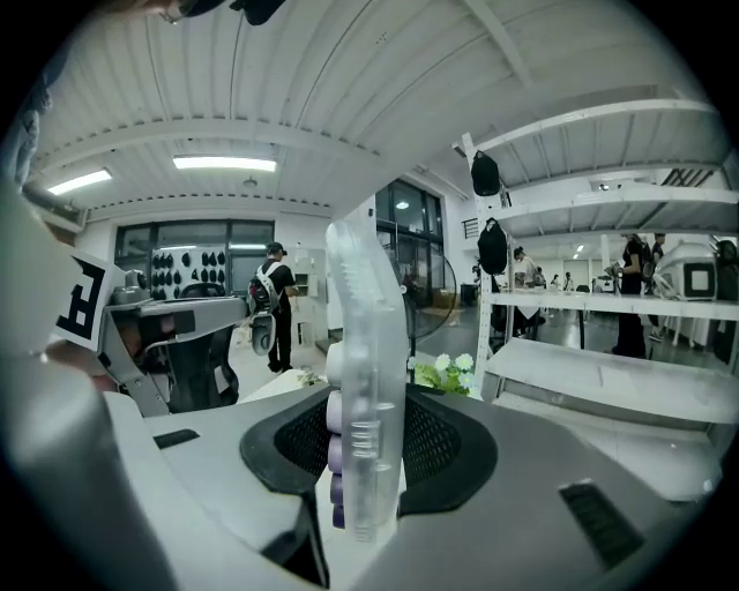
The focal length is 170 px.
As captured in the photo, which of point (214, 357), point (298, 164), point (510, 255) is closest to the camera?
point (214, 357)

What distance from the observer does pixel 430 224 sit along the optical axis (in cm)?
608.4

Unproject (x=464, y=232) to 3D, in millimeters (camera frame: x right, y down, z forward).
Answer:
(3902, -2747, 6534)

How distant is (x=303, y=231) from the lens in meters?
3.345

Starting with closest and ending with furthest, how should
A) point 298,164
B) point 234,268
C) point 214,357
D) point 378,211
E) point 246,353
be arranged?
1. point 214,357
2. point 298,164
3. point 246,353
4. point 234,268
5. point 378,211

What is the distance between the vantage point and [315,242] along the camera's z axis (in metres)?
3.510

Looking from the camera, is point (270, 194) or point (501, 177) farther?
point (270, 194)

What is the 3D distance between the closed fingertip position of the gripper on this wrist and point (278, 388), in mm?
562

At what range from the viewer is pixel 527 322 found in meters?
1.381

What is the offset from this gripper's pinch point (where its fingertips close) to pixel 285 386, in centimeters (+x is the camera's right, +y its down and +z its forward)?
(-28.7, 24.9, 42.0)

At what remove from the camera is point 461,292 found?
595.3cm

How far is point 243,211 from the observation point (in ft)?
8.724

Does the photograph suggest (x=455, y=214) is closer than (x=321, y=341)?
No

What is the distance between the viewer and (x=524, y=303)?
2.079 feet

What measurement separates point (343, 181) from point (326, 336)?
9.226 ft

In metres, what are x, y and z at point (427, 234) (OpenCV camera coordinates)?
(2.065, -2.321, 6.011)

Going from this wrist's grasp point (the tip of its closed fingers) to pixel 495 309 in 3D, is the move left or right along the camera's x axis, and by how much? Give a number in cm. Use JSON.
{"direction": "right", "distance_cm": 137.2}

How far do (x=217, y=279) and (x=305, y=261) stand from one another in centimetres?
184.2

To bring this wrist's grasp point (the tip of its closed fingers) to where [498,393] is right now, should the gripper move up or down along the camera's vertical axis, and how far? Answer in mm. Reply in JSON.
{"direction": "down", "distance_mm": 729}

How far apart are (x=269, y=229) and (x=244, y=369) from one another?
2.742 metres

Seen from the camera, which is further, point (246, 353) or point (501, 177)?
point (246, 353)

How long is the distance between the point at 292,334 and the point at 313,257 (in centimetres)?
143.3

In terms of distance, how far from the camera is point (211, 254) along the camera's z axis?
264.3 centimetres

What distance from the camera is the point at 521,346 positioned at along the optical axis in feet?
3.051

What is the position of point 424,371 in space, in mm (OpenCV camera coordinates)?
(133, 184, 411)

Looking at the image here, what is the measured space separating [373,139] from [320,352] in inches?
125.27

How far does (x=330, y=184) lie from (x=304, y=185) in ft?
1.526
